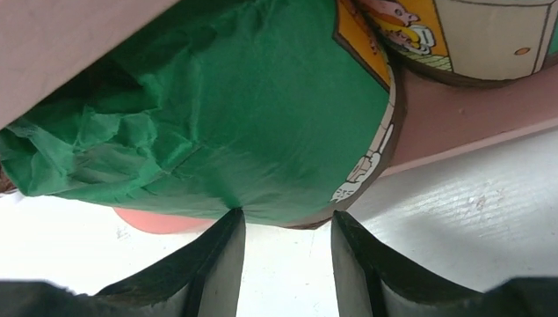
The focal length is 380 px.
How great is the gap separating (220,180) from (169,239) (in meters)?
0.206

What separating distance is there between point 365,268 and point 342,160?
6.0 centimetres

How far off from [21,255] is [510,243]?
46.7cm

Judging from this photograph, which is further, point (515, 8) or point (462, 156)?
point (462, 156)

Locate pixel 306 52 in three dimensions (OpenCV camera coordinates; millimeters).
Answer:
(7, -28, 104)

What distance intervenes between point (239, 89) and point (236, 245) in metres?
0.054

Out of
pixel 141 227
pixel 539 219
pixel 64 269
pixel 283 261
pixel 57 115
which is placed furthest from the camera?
pixel 64 269

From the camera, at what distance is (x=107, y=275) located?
0.335m

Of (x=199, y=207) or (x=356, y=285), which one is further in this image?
(x=199, y=207)

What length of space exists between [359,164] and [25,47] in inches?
4.70

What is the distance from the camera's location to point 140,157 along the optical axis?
91mm

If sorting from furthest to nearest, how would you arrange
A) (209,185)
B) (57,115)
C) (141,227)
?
(141,227) → (209,185) → (57,115)

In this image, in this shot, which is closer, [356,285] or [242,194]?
[356,285]

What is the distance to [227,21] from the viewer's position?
0.275ft

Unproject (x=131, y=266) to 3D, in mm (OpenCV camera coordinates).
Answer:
(-123, 90, 319)

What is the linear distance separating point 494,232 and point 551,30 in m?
0.100

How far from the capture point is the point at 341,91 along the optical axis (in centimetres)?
12.1

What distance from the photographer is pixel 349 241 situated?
10.5 cm

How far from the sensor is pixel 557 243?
0.163 metres

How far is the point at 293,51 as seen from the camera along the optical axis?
3.93 inches

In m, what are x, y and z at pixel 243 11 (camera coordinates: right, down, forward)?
(-0.008, -0.032, 0.086)

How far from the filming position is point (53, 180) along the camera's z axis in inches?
3.98

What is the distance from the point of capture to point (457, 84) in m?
0.158
